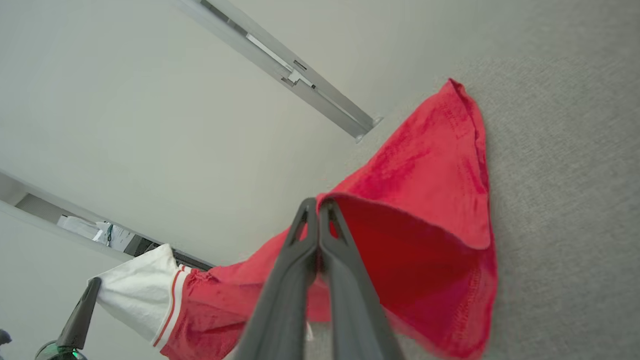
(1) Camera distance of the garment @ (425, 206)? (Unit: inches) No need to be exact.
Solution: 9 inches
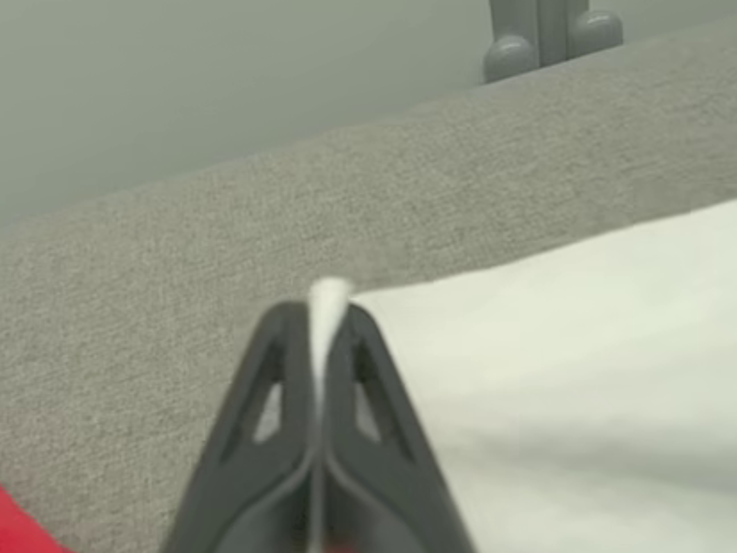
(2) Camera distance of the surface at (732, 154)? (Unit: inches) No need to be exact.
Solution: 11 inches
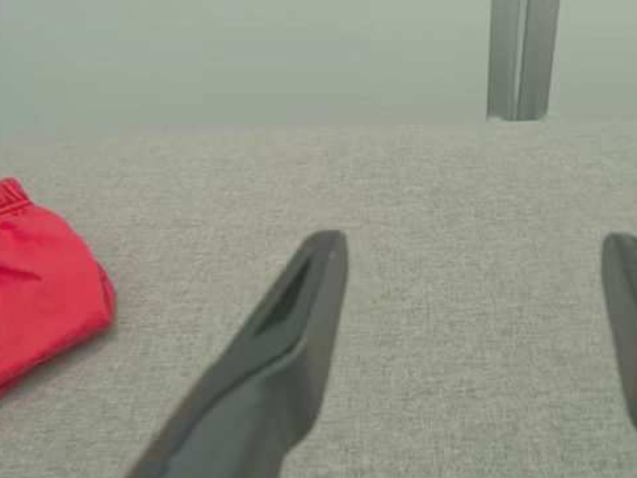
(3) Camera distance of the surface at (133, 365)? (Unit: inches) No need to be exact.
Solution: 11 inches
